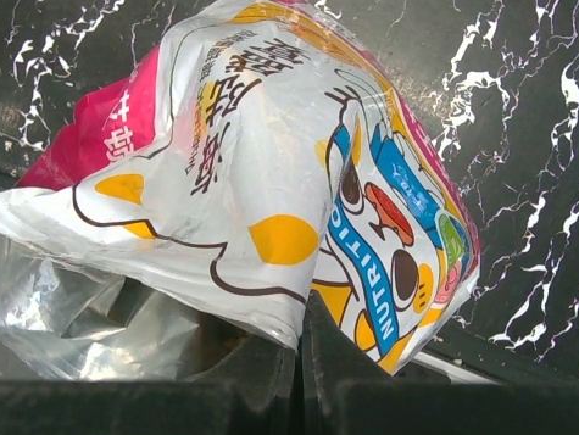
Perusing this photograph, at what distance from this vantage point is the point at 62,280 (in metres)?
0.16

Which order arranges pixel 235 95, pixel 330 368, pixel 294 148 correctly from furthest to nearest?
1. pixel 235 95
2. pixel 294 148
3. pixel 330 368

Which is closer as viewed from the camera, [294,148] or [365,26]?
[294,148]

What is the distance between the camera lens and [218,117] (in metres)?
0.17

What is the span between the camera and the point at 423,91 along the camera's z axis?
1.342 feet

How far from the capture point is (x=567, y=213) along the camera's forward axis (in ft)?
1.39

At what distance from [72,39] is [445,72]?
0.32m

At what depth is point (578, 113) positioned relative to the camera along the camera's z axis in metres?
0.41

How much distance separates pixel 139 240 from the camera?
14.1cm

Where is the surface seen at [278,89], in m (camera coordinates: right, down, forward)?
(-0.004, -0.046, 0.174)

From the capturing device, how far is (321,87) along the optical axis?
18.6cm

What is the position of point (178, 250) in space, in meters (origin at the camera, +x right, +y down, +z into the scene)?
(-0.031, 0.009, 0.135)

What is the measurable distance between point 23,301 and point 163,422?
0.16m

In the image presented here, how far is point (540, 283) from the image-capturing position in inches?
17.17

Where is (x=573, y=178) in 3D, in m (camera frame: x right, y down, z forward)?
(0.254, -0.035, 0.417)

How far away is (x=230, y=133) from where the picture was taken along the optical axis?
0.16 meters

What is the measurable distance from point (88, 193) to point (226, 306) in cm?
6.8

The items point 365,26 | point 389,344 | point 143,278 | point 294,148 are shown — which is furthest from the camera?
point 365,26

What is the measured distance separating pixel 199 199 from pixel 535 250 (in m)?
0.38

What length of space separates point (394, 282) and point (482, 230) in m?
0.27

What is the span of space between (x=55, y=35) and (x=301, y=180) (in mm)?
363

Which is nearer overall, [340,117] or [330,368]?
[330,368]

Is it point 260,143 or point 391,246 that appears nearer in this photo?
point 260,143
